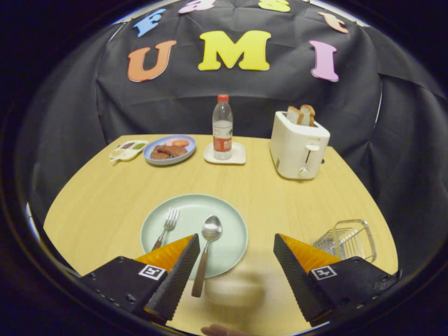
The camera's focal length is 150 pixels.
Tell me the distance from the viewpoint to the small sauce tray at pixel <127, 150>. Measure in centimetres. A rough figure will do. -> 55 cm
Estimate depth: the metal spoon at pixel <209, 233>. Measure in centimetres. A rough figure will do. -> 26 cm
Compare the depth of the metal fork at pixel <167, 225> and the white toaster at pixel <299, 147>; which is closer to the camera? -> The metal fork
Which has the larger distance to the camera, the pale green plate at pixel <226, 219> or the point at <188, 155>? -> The point at <188, 155>
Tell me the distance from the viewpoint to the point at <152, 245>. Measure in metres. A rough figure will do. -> 0.23 m
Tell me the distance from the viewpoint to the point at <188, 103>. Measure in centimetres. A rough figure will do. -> 70 cm
